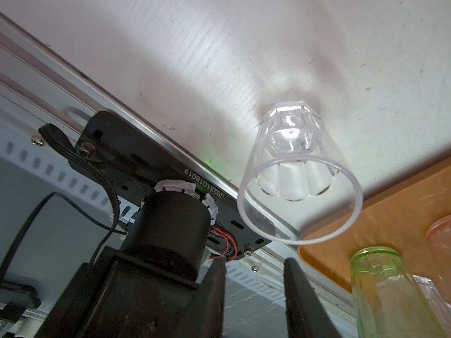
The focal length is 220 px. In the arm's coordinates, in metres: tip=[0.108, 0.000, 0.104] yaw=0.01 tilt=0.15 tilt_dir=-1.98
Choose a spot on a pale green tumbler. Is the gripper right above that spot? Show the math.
Pale green tumbler: at (397, 322)
Where the gripper would land: (259, 138)
Offset right in the image ≈ 0.124 m
Offset up in the image ≈ -0.128 m
Image right, in the arm's axes = (cos(yaw), sin(yaw)) = (cos(0.01), sin(0.01)) = (1.000, 0.010)
Image up, in the arm's axes = (-sin(yaw), cos(yaw)) = (-0.010, 1.000)
Move = offset right · image right + offset up · image up = 0.124 · (1.000, 0.010) + (-0.128) · (-0.010, 1.000) = (0.125, -0.127) m
Goal = tip + move = (0.108, 0.000) + (0.125, -0.127) = (0.233, -0.127) m
Length of the move = √(0.125² + (-0.127)²) = 0.178 m
Lined up (within 0.02 m)? 0.178 ≥ 0.02, so no
